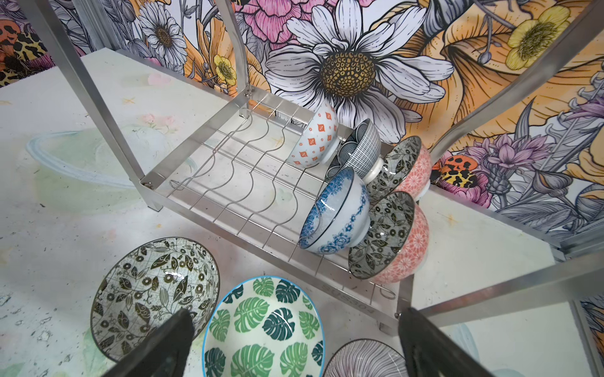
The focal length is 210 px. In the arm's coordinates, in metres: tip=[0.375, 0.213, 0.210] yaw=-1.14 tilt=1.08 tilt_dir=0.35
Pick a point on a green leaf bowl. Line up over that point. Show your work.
Green leaf bowl: at (265, 326)
Spot straight below the gripper: (270, 343)
Gap right in the image ≈ -0.008 m
Gap up in the image ≈ 0.018 m
Image right, in the arm's axes = (cos(yaw), sin(yaw)) = (cos(-1.14), sin(-1.14)) = (0.418, -0.909)
Image up, in the arm's axes = (-sin(yaw), cos(yaw)) = (0.909, 0.418)
Move = gap right * image right + gap up * image up = -0.008 * (0.418, -0.909) + 0.018 * (0.909, 0.418) = (0.013, 0.015) m
New position = tip + move = (0.375, 0.213) + (0.013, 0.015) = (0.388, 0.228) m
Distance to move = sqrt(0.013^2 + 0.015^2) = 0.01985 m
Lined up to begin with (within 0.02 m)? 0.01985 < 0.02, so yes
